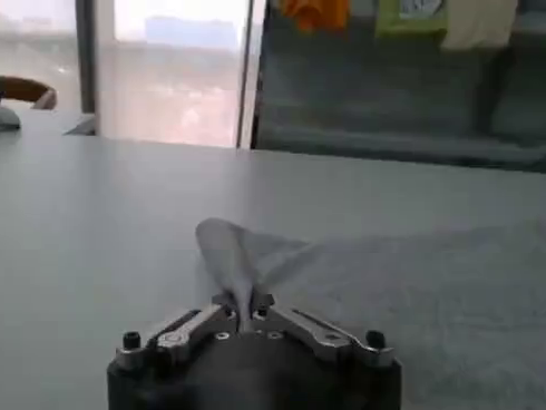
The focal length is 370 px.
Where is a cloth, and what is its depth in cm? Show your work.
Pixel: (481, 19)
Edges: (447, 25), (513, 25)
Apparent size = 513 - 447 = 66 px
Actual size: about 18.8 cm
Distance from the camera = focal length * actual size / apparent size = 370 * 18.8 / 66 = 105.4 cm
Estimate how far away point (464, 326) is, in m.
0.228
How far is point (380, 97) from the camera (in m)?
1.452
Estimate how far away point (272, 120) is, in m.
1.207
